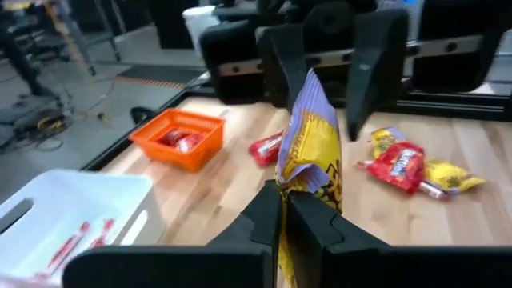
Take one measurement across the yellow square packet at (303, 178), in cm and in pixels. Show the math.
Actual size ≈ 2.5 cm
Edge pixels: (275, 178), (340, 178)
Apparent size = 340 − 275 = 65 px
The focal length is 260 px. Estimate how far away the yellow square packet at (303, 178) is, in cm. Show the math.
Distance from the camera = focal length × actual size ÷ apparent size = 260 × 2.5 ÷ 65 = 10.0 cm
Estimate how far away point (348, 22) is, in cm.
16.7
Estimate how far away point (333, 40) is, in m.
0.174
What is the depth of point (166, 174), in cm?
47.2
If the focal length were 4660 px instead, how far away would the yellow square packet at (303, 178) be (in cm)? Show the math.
Distance from the camera = focal length × actual size ÷ apparent size = 4660 × 2.5 ÷ 65 = 179.2 cm
